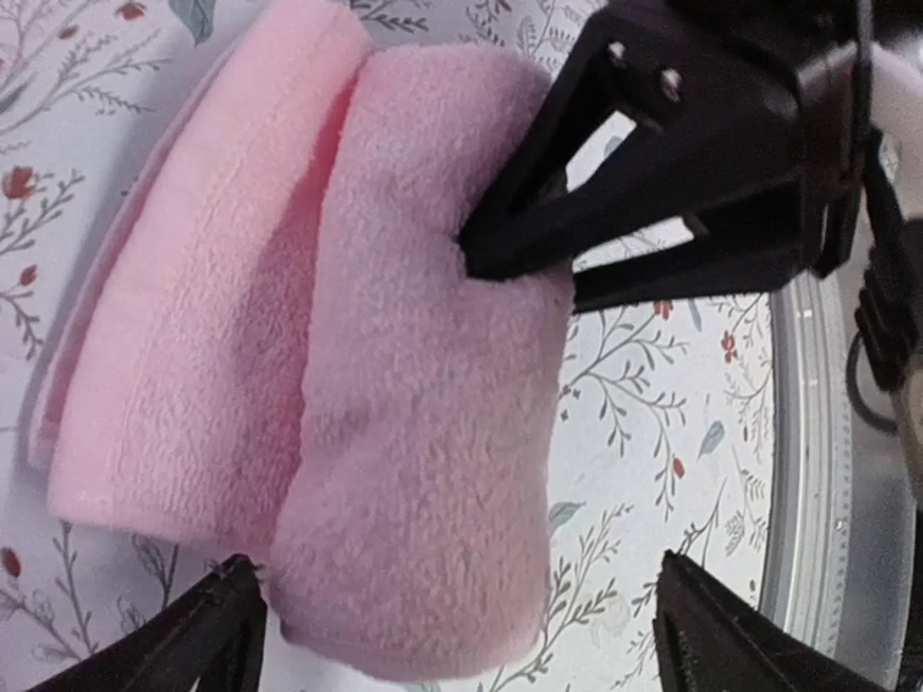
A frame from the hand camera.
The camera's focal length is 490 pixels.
sideways offset of the pink towel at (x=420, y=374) from fingertips: left by 8 mm
fingertips to the pink towel along approach axis: 21 mm
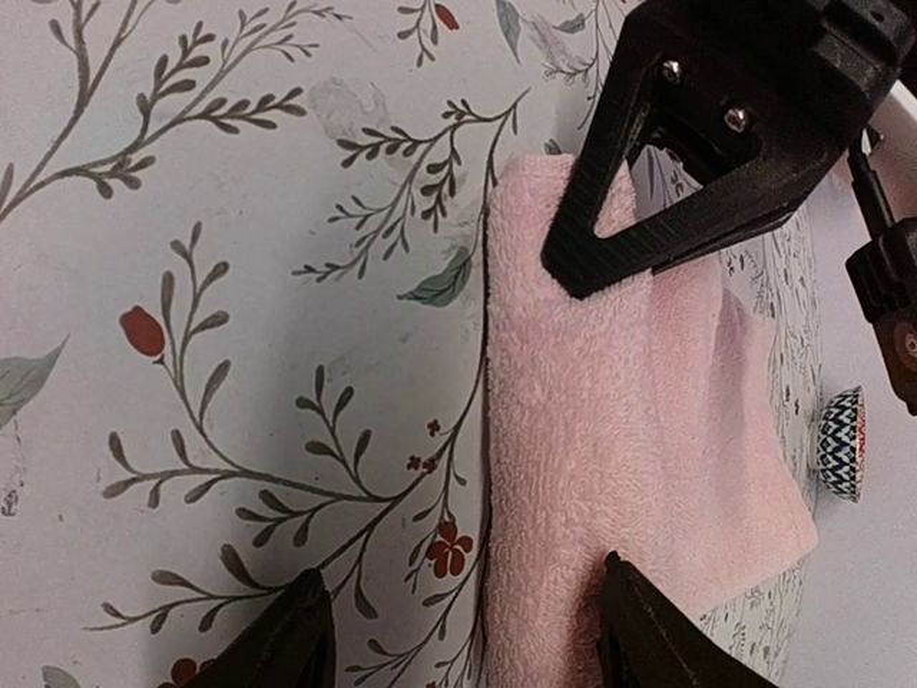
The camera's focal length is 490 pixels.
sideways offset of the pink towel at (x=631, y=416) from fingertips: right by 42 mm
fingertips to the pink towel at (x=631, y=416) along approach axis: 35 mm
